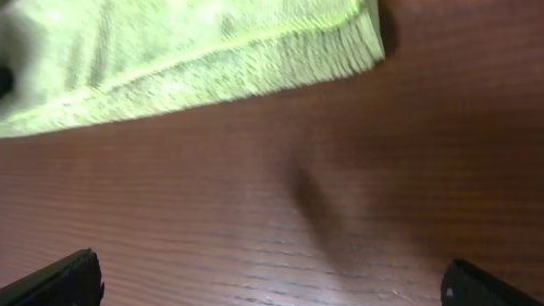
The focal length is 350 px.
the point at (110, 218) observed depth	19.3 cm
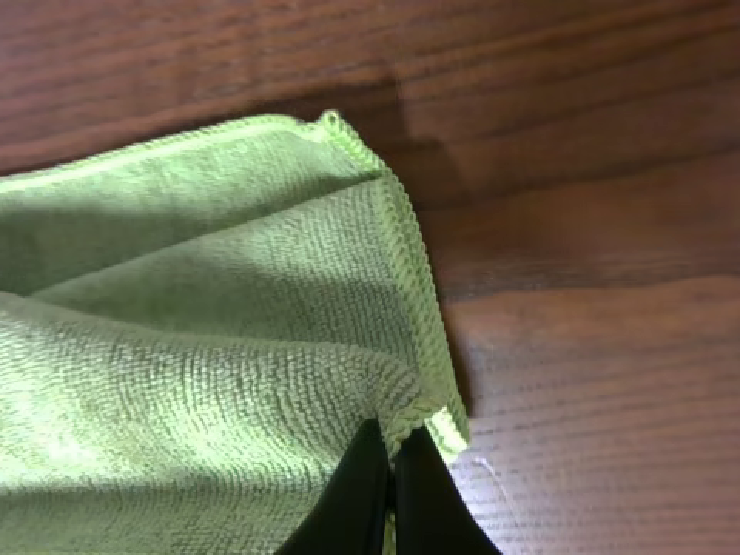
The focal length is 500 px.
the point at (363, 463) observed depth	7.3 cm
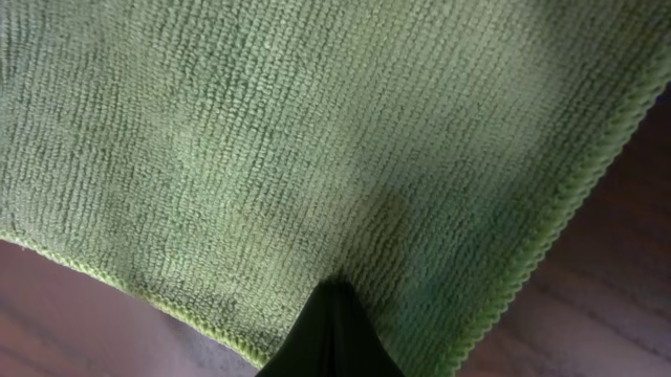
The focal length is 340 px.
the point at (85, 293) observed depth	10.4 cm
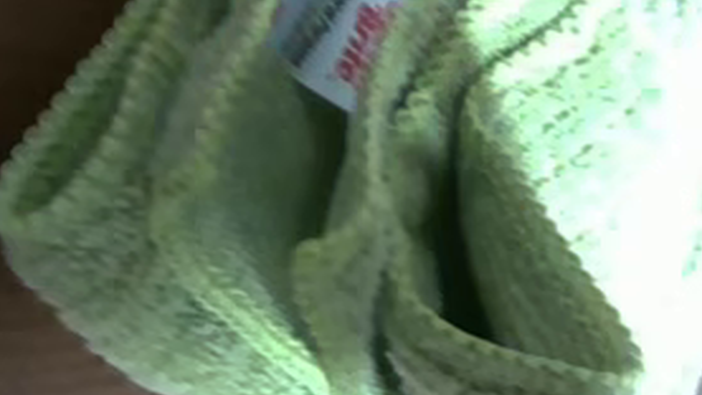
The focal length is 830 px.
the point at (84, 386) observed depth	11.5 cm
